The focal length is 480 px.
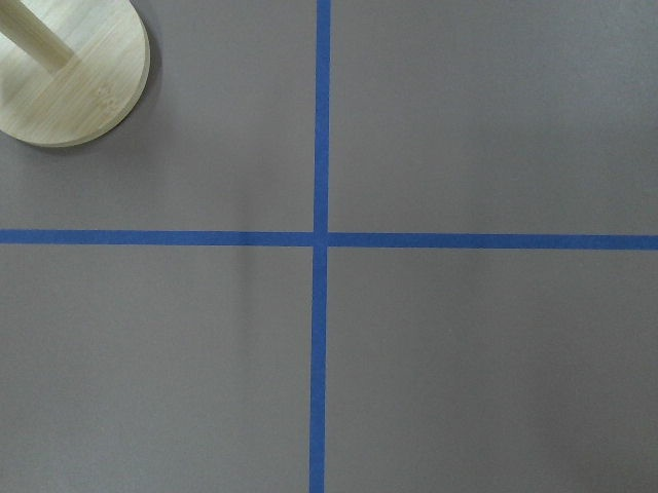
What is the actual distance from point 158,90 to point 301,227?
143 millimetres

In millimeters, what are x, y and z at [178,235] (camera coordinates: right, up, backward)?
(-106, 10, -334)

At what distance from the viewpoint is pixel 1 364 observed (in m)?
0.329

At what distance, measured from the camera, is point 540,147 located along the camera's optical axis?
336 mm

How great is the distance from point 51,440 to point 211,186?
20.5cm

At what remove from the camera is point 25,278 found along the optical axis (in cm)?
33.4

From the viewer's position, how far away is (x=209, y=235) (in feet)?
1.096

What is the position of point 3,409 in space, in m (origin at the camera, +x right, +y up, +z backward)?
(-0.224, -0.110, -0.327)

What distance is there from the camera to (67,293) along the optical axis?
332 mm

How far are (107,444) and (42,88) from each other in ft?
0.816

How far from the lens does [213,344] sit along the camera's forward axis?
0.328 m

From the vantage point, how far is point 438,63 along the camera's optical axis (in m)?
0.342

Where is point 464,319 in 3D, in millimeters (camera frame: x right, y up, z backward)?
(92, -48, -327)

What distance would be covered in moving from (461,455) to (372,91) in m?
0.258

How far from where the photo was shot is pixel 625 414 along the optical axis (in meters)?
0.321

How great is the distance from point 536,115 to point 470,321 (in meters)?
0.153

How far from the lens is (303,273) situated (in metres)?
0.331

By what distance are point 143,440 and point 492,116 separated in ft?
1.080
